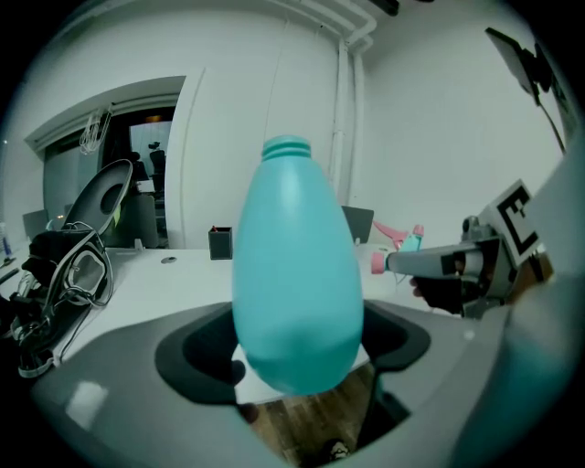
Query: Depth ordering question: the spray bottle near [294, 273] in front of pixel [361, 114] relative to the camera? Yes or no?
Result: Yes.
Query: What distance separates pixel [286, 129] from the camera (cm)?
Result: 75.0
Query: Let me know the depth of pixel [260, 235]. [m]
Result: 0.068
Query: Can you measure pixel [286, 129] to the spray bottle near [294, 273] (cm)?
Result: 96.9
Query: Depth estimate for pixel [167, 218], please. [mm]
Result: 597
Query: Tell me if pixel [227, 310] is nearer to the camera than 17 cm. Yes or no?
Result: Yes.
